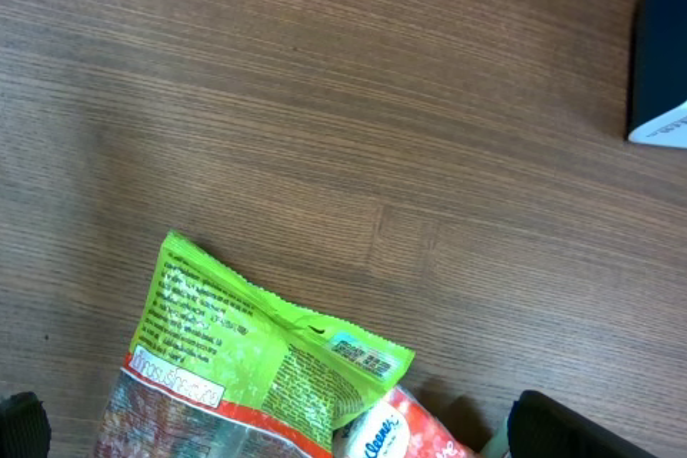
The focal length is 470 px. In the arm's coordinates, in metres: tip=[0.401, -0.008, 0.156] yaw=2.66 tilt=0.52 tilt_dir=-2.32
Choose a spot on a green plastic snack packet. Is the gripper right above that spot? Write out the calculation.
Green plastic snack packet: at (253, 373)
Where the gripper would land: (238, 334)
Offset right in the image ≈ 0.007 m
Offset up in the image ≈ -0.018 m
Image right, in the arm's axes = (cos(yaw), sin(yaw)) = (cos(2.66), sin(2.66)) = (-0.886, 0.463)
Image up, in the arm's axes = (-sin(yaw), cos(yaw)) = (-0.463, -0.886)
Move = offset right × image right + offset up × image up = 0.007 × (-0.886, 0.463) + (-0.018) × (-0.463, -0.886) = (0.002, 0.019) m
New position = tip + move = (0.401, -0.008) + (0.002, 0.019) = (0.403, 0.011) m
Distance to move = √(0.002² + 0.019²) = 0.019 m
Lined up (within 0.02 m)? 0.019 < 0.02, so yes
